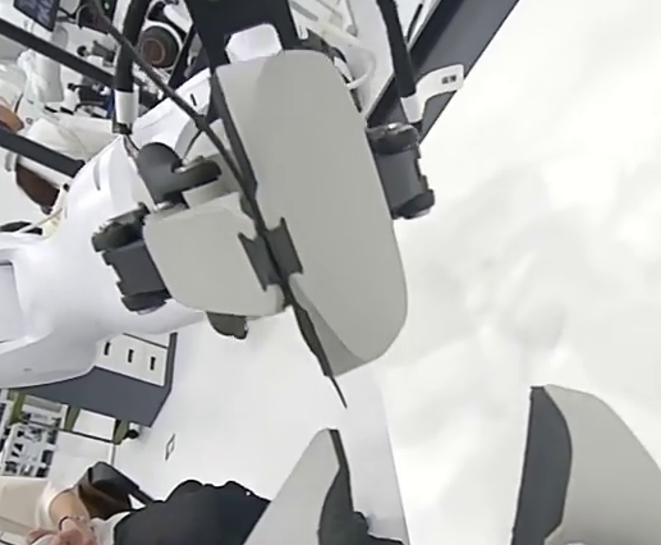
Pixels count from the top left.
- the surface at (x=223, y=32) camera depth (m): 0.235
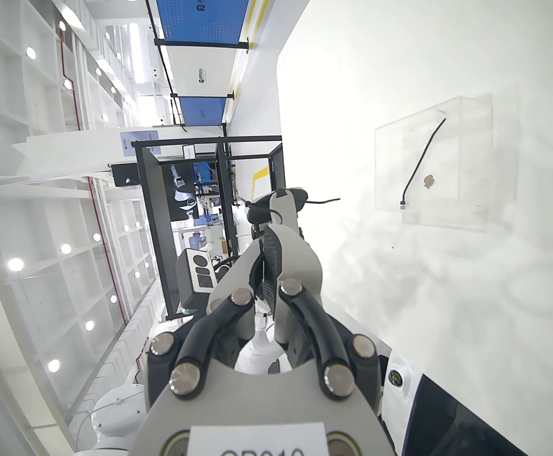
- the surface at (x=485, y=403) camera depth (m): 0.186
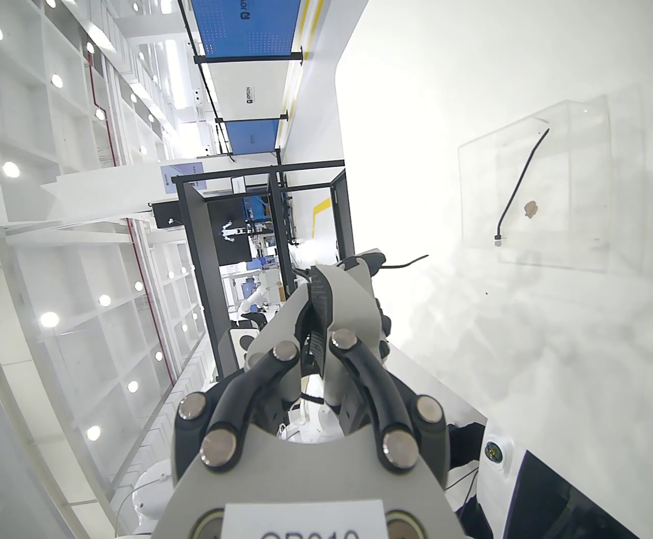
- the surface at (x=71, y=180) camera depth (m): 2.778
